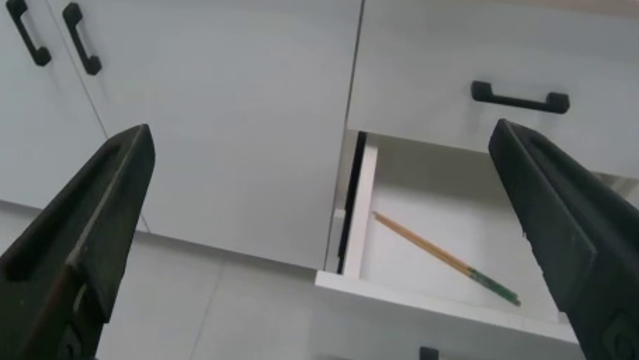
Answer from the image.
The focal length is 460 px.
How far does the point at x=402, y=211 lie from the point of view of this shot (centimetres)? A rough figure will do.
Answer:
The camera is 76 cm from the point at x=402, y=211.
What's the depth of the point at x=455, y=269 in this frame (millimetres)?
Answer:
It's about 708 mm away.
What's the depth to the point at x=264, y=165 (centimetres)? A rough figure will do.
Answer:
Close to 71 cm.
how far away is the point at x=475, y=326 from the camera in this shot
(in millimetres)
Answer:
Around 495 mm.
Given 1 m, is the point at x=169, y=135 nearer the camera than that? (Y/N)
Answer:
Y
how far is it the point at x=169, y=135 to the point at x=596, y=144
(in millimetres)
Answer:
574 mm or so.
